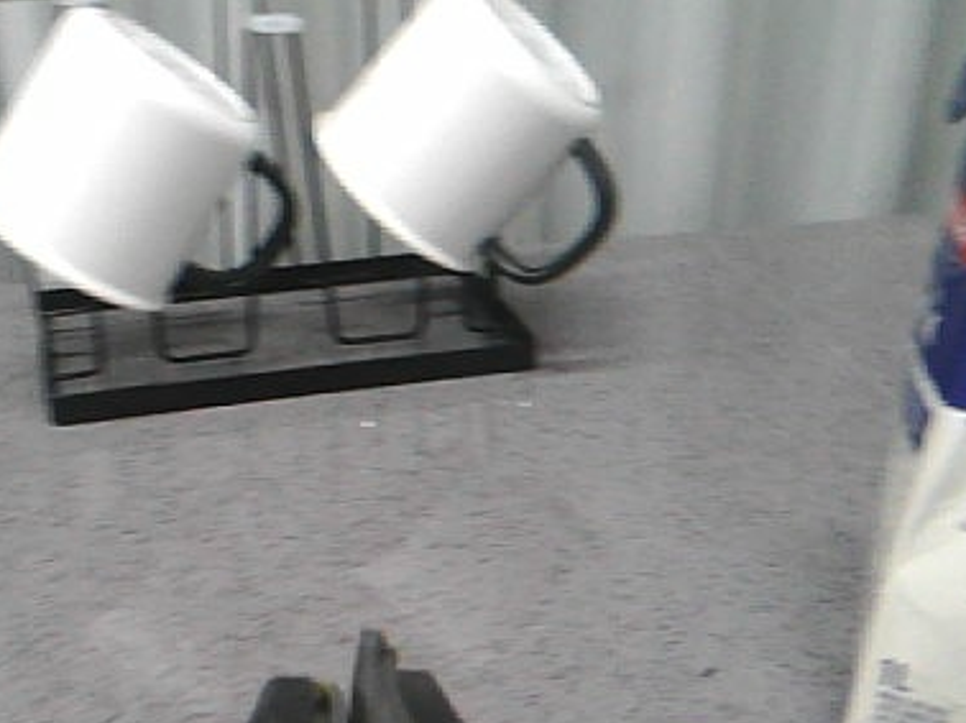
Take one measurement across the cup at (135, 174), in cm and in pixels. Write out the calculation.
Physical size ≈ 12.3 cm
Edge pixels: (13, 98), (271, 260)
Size in pixels = √((271 − 13)² + (260 − 98)²) = 305 px
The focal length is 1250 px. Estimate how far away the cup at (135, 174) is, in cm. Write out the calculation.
Depth = focal length × physical size ÷ size in pixels = 1250 × 12.3 ÷ 305 = 50.4 cm
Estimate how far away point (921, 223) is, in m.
0.736
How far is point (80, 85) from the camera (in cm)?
46.6
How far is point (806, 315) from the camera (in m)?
0.625
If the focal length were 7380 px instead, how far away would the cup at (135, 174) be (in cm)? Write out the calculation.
Depth = focal length × physical size ÷ size in pixels = 7380 × 12.3 ÷ 305 = 297.6 cm
